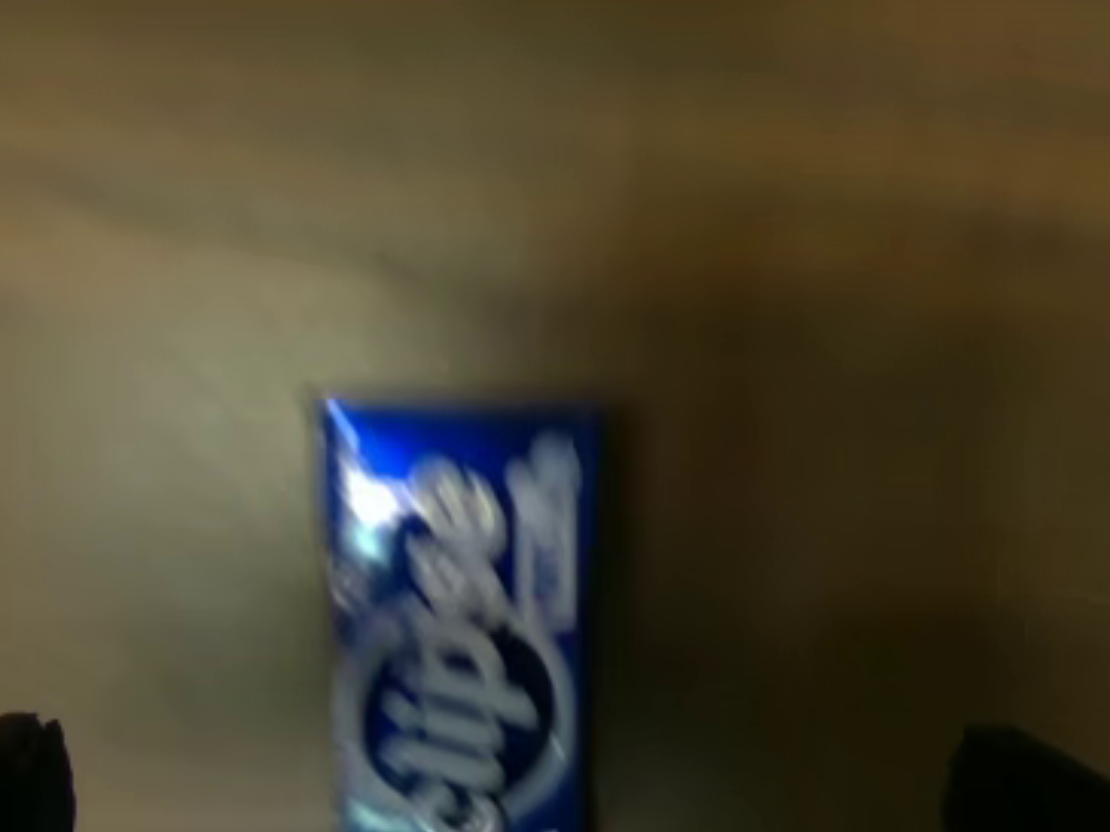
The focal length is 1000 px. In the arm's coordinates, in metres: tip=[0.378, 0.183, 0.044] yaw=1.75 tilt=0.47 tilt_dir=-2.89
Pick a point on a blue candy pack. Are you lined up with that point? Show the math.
Blue candy pack: pixel (458, 489)
Where the gripper would land: (532, 651)
Offset right in the image ≈ -0.010 m
Offset up in the image ≈ 0.020 m
Image right, in the arm's axes = (cos(yaw), sin(yaw)) = (cos(1.75), sin(1.75)) = (-0.178, 0.984)
Image up, in the arm's axes = (-sin(yaw), cos(yaw)) = (-0.984, -0.178)
Move = offset right * image right + offset up * image up = -0.010 * (-0.178, 0.984) + 0.020 * (-0.984, -0.178) = (-0.018, -0.013) m
New position = tip + move = (0.378, 0.183) + (-0.018, -0.013) = (0.360, 0.170) m
Distance to move = sqrt((-0.018)^2 + (-0.013)^2) = 0.022 m
Lined up (within 0.02 m)? 0.022 >= 0.02, so no
